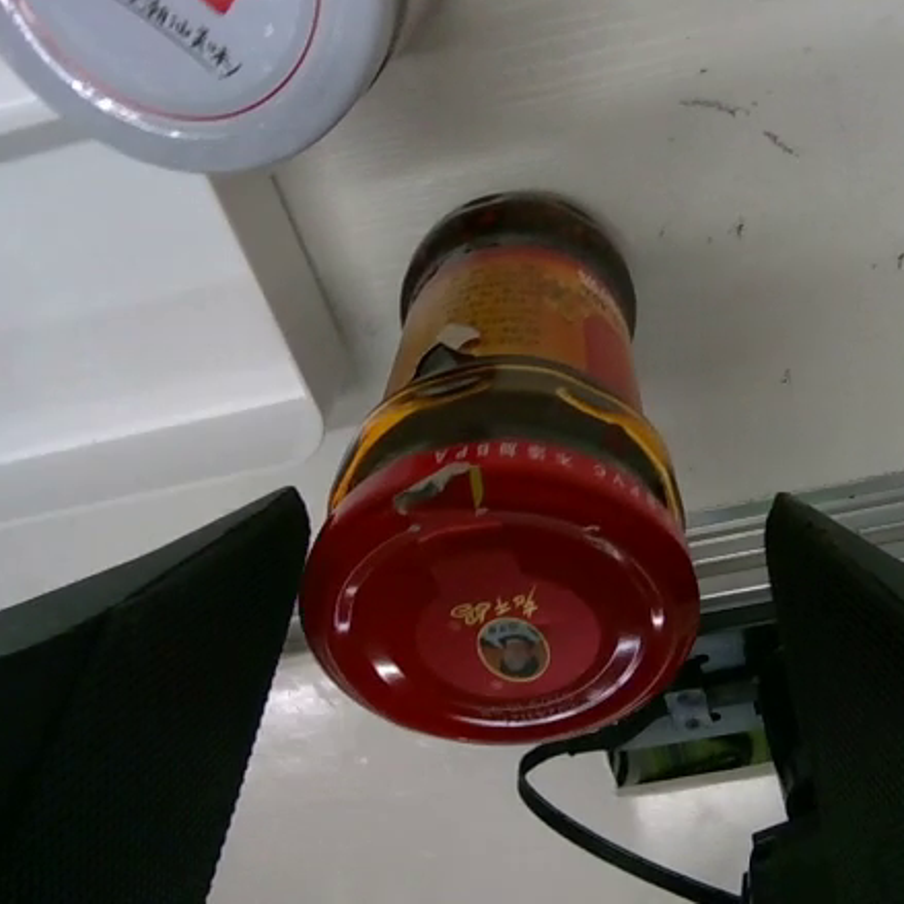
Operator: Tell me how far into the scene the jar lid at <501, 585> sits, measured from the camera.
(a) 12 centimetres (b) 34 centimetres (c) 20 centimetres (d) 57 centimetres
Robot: a
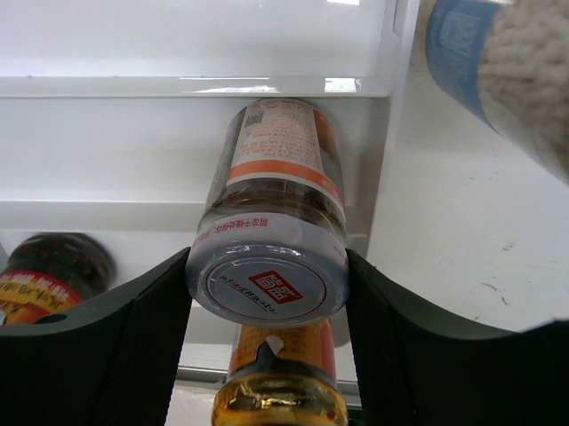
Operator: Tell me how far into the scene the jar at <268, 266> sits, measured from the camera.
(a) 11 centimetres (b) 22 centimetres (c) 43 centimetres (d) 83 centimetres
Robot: a
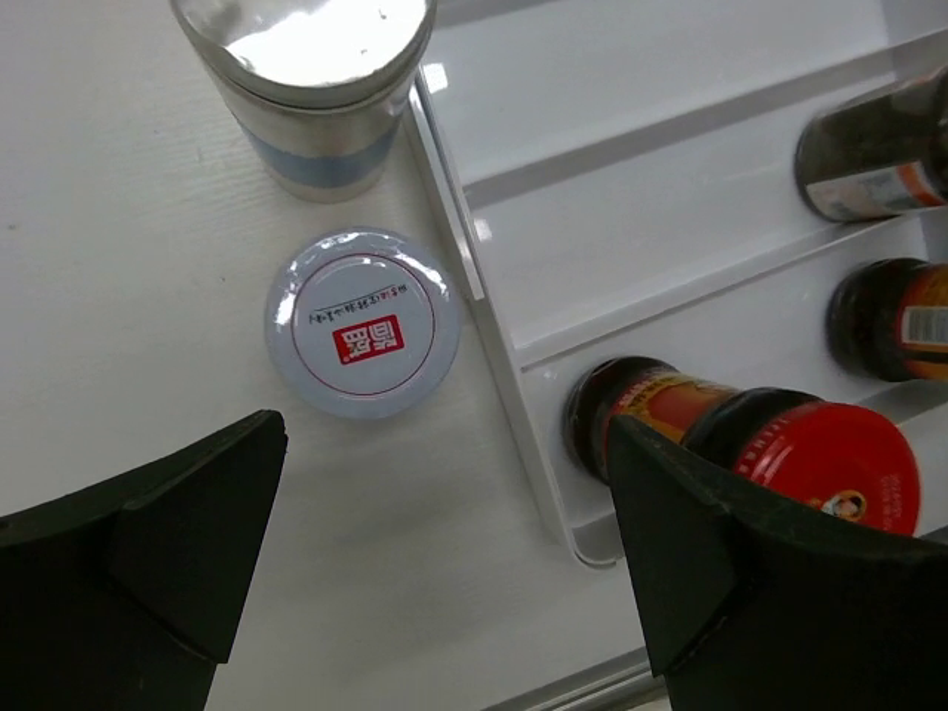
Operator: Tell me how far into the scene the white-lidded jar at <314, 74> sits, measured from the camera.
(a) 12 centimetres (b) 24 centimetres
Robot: a
